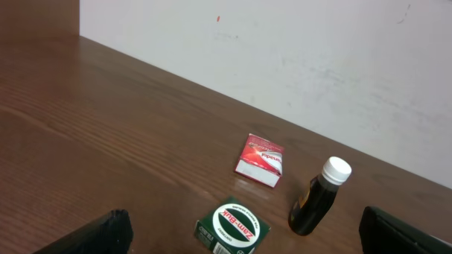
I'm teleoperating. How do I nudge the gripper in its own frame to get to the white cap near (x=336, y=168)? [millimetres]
Right 111 mm, down 85 mm, forward 161 mm.
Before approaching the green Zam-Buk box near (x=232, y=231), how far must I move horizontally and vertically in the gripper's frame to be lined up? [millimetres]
Left 8 mm, down 134 mm.
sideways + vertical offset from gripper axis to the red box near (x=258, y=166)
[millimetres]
Right 27 mm, down 132 mm.
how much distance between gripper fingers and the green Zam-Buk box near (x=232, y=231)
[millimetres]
176 mm.
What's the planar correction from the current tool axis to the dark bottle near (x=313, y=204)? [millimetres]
Right 91 mm, down 136 mm.
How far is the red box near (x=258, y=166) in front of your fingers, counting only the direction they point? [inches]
9.3 in.
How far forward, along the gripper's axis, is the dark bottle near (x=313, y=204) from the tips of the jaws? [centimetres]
15.9 cm.
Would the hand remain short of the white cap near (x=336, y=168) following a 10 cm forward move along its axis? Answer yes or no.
Yes.
